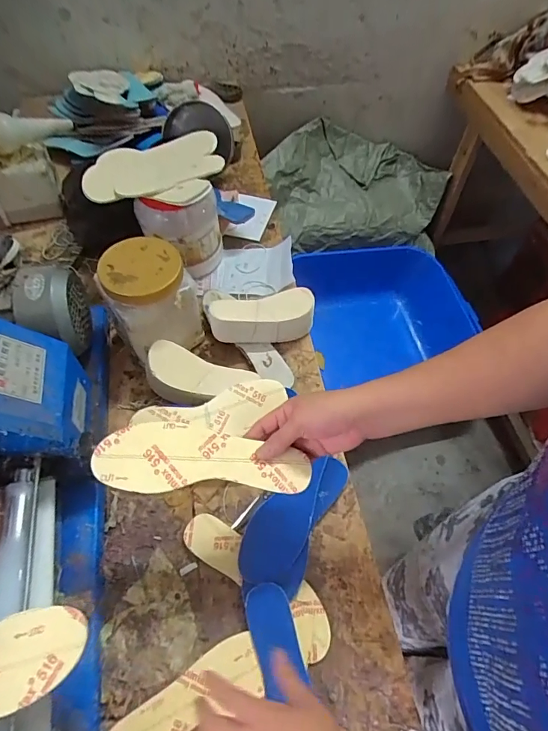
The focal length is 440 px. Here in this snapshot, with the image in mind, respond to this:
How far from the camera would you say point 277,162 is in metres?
1.30

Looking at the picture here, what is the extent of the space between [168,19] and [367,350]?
3.597 feet

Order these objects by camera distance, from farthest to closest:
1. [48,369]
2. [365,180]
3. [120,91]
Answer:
[365,180]
[120,91]
[48,369]

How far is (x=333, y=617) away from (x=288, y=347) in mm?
415

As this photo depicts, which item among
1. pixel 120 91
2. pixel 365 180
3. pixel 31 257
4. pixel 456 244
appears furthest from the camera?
pixel 456 244

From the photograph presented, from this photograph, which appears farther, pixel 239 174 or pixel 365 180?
pixel 365 180

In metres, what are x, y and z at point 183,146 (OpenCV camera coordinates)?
(-0.144, -0.350, 0.702)

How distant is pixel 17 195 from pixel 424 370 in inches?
33.38

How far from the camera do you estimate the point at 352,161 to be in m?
1.48

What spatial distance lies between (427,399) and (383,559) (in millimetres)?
999

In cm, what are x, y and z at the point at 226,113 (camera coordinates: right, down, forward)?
(-11.7, -62.2, 108.4)

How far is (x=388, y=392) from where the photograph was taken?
0.45 m

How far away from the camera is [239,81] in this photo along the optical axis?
1266 millimetres

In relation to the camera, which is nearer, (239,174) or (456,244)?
(239,174)

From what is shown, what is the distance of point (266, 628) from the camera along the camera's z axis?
527 millimetres

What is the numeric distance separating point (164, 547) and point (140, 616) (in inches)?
3.31

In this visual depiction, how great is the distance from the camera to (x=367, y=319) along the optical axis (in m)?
1.55

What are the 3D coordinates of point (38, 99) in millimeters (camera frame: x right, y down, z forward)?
(-708, -801, 1321)

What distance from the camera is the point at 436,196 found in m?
1.51

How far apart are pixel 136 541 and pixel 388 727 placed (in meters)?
0.37

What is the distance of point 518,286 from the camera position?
5.704 feet

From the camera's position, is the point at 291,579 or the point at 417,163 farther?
the point at 417,163

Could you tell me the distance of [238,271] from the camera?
2.856ft
